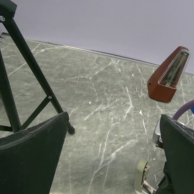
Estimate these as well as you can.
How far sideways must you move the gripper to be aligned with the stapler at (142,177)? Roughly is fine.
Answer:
5 centimetres right
